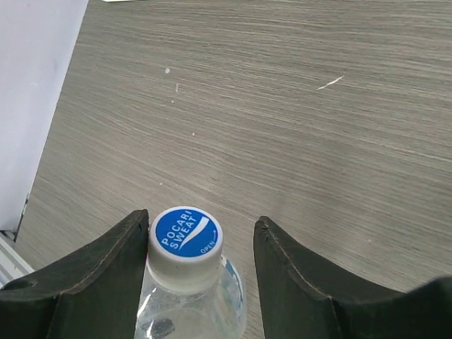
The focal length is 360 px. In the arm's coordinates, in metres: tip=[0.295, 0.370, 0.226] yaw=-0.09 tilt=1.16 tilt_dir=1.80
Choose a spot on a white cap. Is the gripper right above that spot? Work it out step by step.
White cap: pixel (184, 249)
Going straight down, the gripper lands at: (199, 223)
Error right in the image ≈ 0.004 m
Error up in the image ≈ -0.011 m
Image right, in the arm's axes = (cos(yaw), sin(yaw)) = (cos(-0.09), sin(-0.09)) = (0.996, -0.090)
Image up, in the arm's axes = (-sin(yaw), cos(yaw)) = (0.090, 0.996)
Move = error right * image right + error up * image up = 0.004 * (0.996, -0.090) + (-0.011) * (0.090, 0.996) = (0.003, -0.011) m
Target = tip + move = (0.295, 0.370) + (0.003, -0.011) = (0.298, 0.359) m
Distance to move = sqrt(0.003^2 + (-0.011)^2) = 0.011 m
Lined up (within 0.02 m)? 0.011 < 0.02, so yes
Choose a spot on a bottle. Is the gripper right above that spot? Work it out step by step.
Bottle: pixel (191, 313)
Going straight down, the gripper lands at: (199, 223)
Error right in the image ≈ -0.005 m
Error up in the image ≈ -0.037 m
Image right, in the arm's axes = (cos(yaw), sin(yaw)) = (cos(-0.09), sin(-0.09)) = (0.996, -0.090)
Image up, in the arm's axes = (-sin(yaw), cos(yaw)) = (0.090, 0.996)
Move = error right * image right + error up * image up = -0.005 * (0.996, -0.090) + (-0.037) * (0.090, 0.996) = (-0.008, -0.036) m
Target = tip + move = (0.295, 0.370) + (-0.008, -0.036) = (0.287, 0.334) m
Distance to move = sqrt((-0.008)^2 + (-0.036)^2) = 0.037 m
Lined up (within 0.02 m)? 0.037 >= 0.02, so no
